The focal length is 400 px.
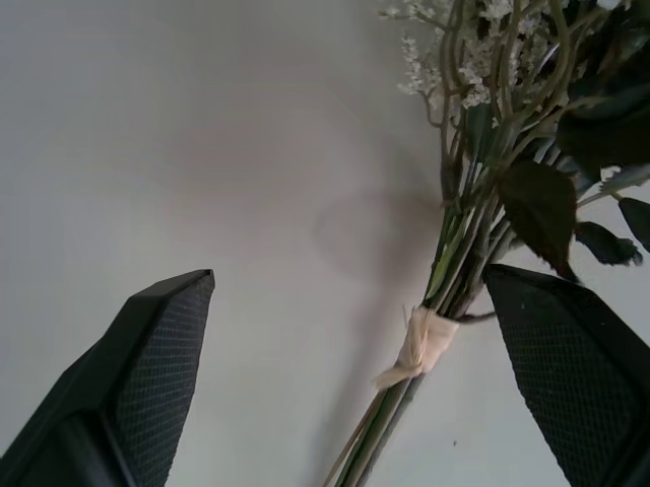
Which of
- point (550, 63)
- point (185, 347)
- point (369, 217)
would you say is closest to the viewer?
point (185, 347)

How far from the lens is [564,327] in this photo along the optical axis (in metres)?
0.07

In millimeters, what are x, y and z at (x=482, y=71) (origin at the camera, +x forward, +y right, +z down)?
(114, 47, -49)

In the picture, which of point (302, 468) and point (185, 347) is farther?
point (302, 468)

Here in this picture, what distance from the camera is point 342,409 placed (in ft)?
0.58

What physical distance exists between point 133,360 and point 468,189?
10.4cm

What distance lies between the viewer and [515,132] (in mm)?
108

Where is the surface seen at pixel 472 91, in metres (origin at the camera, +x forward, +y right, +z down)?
(0.120, 0.046, -0.046)

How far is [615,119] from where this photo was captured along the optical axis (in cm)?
9.3

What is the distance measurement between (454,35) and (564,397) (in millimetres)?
101

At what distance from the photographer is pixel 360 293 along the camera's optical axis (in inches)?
6.71

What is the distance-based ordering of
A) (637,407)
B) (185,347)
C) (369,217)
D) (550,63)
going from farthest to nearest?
(369,217), (550,63), (185,347), (637,407)

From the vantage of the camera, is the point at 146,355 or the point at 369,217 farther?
the point at 369,217

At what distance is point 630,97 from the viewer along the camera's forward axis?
0.09m

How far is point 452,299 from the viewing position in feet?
0.43

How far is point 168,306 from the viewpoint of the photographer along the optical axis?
0.07m

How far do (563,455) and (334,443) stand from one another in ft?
0.41

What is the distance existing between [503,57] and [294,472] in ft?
0.59

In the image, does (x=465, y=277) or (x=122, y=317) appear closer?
(x=122, y=317)

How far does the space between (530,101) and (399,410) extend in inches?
4.44

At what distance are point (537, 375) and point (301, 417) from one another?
0.12 m

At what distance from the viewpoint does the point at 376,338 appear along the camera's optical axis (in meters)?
0.17

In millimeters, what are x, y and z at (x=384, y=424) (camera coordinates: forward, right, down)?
(150, 25, 69)
